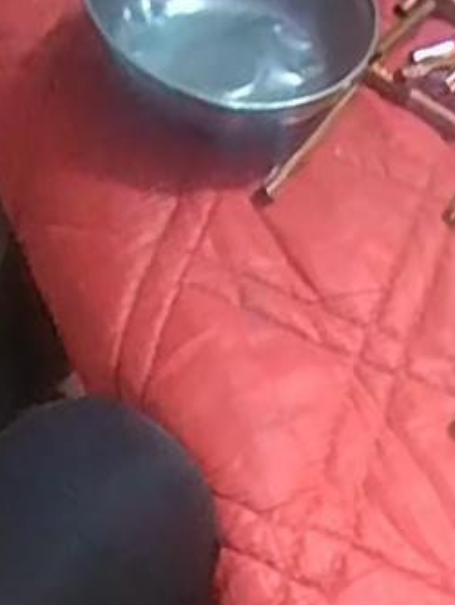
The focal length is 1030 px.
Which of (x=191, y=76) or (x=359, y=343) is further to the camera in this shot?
(x=191, y=76)

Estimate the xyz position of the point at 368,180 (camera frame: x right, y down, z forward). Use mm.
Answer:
(68, -58, 495)

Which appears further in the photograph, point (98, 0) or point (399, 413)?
point (98, 0)

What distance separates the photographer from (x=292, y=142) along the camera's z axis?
487 millimetres

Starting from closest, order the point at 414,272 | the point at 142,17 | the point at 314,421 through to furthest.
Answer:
1. the point at 314,421
2. the point at 414,272
3. the point at 142,17

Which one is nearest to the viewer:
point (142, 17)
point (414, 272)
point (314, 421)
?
point (314, 421)

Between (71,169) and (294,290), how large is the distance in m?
0.131

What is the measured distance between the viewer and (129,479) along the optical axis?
0.340 metres

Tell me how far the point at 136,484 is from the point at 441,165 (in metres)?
0.251

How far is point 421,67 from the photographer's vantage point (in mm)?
526

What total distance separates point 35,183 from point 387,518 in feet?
0.797

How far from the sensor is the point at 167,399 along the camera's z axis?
419 mm

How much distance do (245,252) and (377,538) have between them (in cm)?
14.5

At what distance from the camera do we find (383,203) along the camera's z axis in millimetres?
488

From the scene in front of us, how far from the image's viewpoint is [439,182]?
1.650 ft

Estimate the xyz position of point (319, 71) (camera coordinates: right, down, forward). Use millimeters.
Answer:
(47, -118, 533)

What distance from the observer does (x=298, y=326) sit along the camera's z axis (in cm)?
44.9

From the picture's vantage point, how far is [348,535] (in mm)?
393

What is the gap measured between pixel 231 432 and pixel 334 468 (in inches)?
1.74

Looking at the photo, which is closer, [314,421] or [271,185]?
[314,421]

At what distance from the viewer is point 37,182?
516 millimetres

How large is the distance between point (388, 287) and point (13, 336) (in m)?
0.281

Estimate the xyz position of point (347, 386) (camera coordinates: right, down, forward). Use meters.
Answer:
(0.051, 0.036, 0.435)
